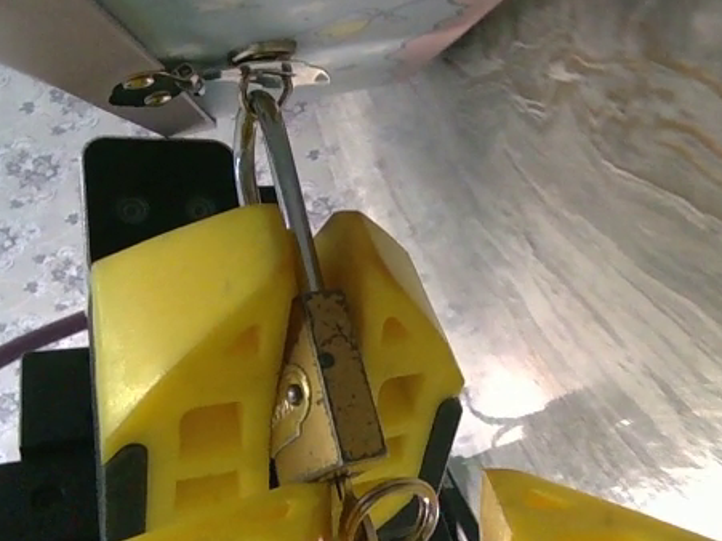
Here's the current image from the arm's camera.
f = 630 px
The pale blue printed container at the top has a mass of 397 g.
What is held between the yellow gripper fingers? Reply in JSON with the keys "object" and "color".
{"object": "padlock", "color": "brass"}

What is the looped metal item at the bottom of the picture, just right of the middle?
A metal key ring

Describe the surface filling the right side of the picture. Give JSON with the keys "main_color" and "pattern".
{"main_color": "grey", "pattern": "marbled streaks"}

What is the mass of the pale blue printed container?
397 g

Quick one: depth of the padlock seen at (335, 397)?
8.8 cm

